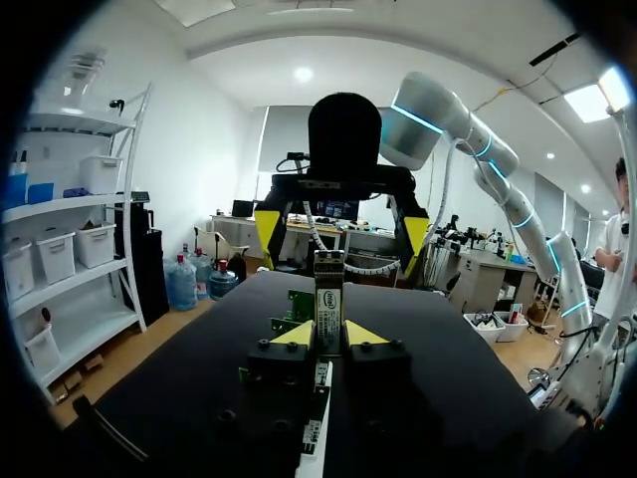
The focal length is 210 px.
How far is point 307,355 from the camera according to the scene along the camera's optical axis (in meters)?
0.08

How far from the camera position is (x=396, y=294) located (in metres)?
0.66

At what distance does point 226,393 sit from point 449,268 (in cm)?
241.7

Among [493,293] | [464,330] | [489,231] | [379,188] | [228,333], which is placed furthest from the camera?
[489,231]

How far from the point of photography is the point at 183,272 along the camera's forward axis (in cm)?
145.4

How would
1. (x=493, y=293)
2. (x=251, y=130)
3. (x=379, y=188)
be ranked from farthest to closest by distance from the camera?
(x=251, y=130) → (x=493, y=293) → (x=379, y=188)

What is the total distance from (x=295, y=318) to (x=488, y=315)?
212.9 cm

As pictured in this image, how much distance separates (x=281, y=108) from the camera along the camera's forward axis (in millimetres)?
2827

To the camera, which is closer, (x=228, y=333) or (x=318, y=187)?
(x=318, y=187)

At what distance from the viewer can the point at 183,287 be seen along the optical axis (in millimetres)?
1459

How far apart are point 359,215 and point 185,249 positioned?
233.6cm

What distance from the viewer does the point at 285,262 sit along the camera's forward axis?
285.6 centimetres

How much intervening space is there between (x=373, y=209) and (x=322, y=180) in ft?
9.46

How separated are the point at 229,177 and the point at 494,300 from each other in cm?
371.1

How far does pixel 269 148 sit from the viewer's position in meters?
2.96

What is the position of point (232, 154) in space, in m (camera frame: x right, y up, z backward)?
(-1.441, 1.331, -2.708)

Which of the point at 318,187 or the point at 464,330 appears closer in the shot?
the point at 318,187

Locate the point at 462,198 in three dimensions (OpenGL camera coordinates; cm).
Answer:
(205.1, 68.9, -269.0)

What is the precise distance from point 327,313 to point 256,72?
9.127 ft

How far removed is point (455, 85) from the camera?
4.788ft

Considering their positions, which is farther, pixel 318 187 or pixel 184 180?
pixel 184 180

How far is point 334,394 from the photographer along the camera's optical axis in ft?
0.82

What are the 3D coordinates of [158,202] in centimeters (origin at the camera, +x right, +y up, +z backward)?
(-166.6, 40.2, -152.9)
